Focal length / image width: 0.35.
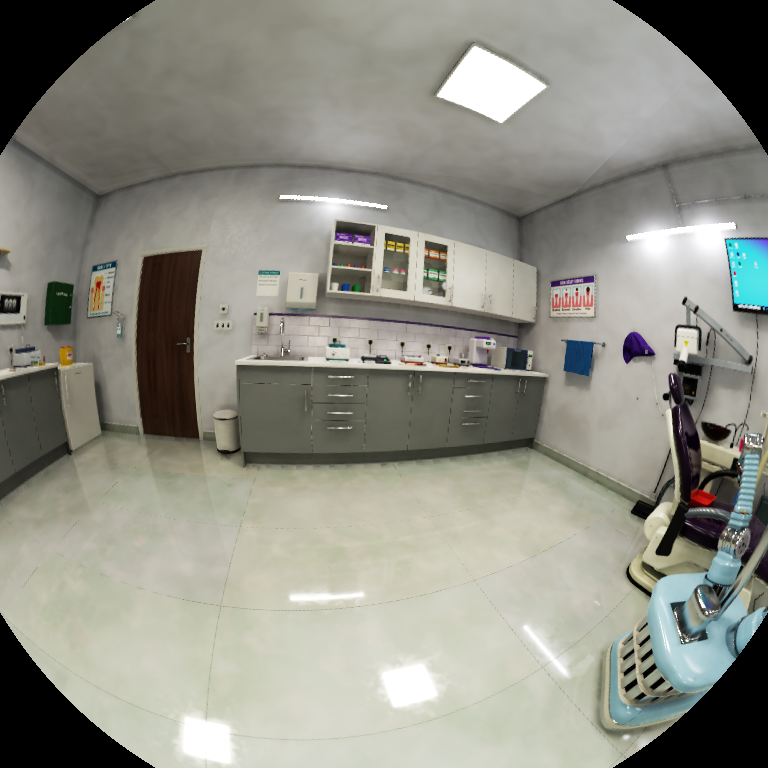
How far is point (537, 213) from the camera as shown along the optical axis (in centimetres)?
255.6

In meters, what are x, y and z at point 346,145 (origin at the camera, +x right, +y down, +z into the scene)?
(-0.357, -2.268, 1.835)

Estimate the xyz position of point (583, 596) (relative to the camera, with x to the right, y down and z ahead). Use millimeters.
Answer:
(999, 1065, 776)

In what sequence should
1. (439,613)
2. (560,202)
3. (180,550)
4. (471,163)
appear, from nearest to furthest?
(439,613), (180,550), (471,163), (560,202)

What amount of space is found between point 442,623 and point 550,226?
12.261 ft

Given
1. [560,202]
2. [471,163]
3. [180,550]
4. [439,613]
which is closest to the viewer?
[439,613]

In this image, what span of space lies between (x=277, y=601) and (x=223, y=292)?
8.401ft

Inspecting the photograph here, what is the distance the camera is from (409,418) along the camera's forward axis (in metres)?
2.32

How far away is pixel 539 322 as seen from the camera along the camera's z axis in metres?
2.79

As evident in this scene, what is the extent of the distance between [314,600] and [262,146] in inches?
136.43

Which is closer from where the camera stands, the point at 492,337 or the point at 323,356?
the point at 323,356

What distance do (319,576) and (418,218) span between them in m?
3.24

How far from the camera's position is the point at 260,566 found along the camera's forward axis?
1.03m

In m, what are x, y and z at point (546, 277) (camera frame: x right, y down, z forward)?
(1.918, -1.257, 2.608)

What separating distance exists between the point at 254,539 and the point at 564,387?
304.7cm

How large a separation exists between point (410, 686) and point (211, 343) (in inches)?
114.72

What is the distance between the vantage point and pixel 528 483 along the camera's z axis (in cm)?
203.2

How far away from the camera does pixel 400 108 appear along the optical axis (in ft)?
4.29

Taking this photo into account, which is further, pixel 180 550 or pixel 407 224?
pixel 407 224

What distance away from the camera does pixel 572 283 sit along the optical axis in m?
2.24

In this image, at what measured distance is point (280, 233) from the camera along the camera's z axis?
225.9 cm

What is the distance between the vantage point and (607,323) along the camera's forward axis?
1.88m

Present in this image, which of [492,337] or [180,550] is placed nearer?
[180,550]
